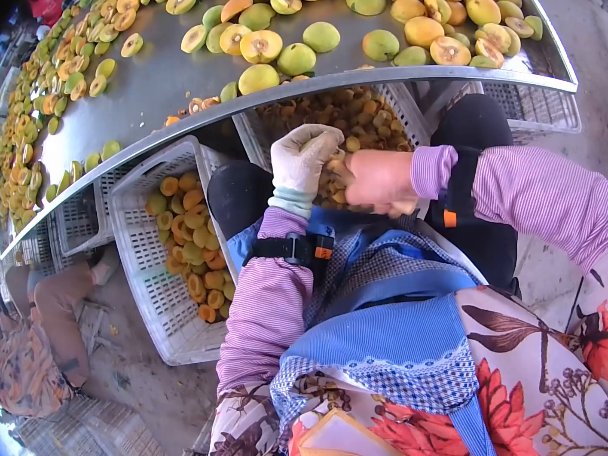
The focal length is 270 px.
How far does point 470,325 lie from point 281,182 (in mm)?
247

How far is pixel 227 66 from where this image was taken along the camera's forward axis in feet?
1.342

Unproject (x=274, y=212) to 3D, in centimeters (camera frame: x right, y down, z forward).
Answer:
(-3.5, -1.9, 31.2)

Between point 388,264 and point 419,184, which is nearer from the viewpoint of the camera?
point 419,184

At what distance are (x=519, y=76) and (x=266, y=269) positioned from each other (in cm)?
49.4

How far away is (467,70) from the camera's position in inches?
11.26

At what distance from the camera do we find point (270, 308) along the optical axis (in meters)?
0.285

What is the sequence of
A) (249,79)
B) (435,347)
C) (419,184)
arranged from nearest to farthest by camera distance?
(435,347) → (419,184) → (249,79)

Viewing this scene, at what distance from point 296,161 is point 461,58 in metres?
0.312

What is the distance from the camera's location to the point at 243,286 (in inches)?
12.06

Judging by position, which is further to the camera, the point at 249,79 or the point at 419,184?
the point at 249,79

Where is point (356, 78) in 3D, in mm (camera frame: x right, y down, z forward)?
(64, -209, 319)

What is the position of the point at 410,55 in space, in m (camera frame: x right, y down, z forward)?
(0.152, -0.276, 0.324)

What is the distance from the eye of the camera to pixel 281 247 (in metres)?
0.302

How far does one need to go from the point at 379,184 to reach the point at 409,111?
33.5 cm

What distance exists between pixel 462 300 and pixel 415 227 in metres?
0.199

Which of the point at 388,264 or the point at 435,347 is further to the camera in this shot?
the point at 388,264

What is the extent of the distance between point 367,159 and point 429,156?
0.223 ft

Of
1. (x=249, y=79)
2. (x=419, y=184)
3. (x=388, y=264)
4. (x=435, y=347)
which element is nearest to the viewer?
(x=435, y=347)

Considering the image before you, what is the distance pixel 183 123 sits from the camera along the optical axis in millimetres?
369

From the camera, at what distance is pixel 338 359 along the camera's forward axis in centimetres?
18.5

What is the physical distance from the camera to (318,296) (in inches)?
14.04

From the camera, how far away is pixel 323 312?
14.07 inches
